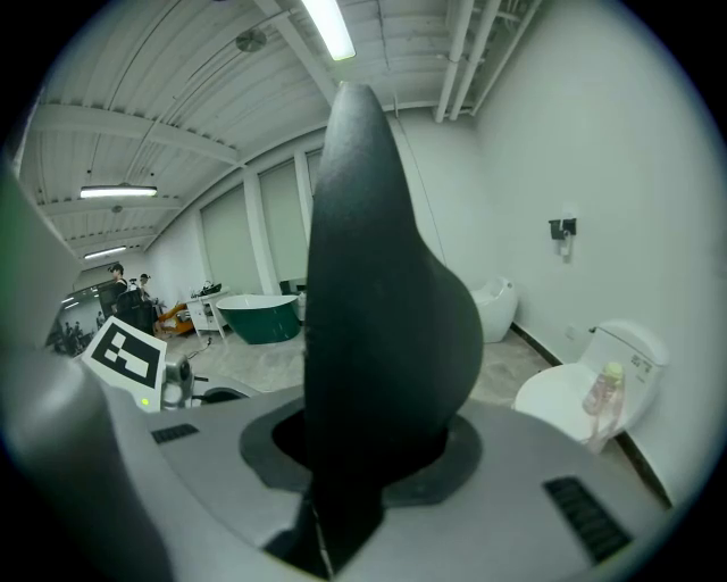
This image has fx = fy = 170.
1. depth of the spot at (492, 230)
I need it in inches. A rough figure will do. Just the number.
65
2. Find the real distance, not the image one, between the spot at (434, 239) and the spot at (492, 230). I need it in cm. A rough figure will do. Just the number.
71
